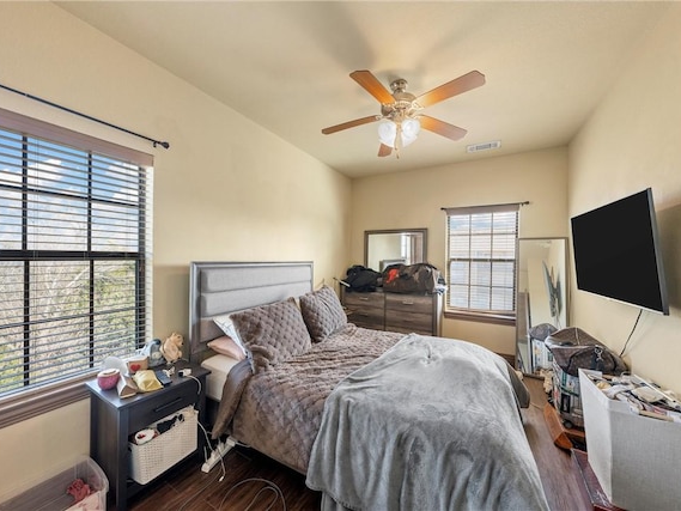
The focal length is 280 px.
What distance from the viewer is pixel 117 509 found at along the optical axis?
1460mm

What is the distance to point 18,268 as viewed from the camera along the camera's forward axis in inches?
57.1

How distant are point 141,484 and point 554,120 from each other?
4.30 metres

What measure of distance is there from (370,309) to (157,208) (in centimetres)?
278

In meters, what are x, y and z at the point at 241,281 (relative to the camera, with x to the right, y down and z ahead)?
(-0.90, 0.24, 2.52)

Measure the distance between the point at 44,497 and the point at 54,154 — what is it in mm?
1863

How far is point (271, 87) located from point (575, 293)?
12.1 ft

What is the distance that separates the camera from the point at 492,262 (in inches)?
151

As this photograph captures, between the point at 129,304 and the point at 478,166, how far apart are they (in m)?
4.15

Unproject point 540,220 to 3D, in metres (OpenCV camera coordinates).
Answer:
(2.51, -0.43, 3.48)

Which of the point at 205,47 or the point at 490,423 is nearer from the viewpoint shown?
the point at 490,423

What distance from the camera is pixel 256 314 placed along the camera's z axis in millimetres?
2149

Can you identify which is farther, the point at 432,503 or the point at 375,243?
the point at 375,243

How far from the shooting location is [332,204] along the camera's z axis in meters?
4.24

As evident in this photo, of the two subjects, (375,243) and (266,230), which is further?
(375,243)

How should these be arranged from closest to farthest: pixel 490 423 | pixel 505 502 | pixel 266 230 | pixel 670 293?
pixel 505 502 → pixel 490 423 → pixel 670 293 → pixel 266 230

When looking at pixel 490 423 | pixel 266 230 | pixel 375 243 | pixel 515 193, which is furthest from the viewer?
pixel 375 243

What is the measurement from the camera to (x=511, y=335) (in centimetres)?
358

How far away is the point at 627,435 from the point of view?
4.54 ft

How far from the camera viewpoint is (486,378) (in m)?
1.67

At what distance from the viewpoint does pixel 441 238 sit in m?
4.04

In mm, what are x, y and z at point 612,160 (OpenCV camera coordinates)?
(2172, -754, 2223)

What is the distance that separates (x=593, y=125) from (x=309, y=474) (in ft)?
11.9
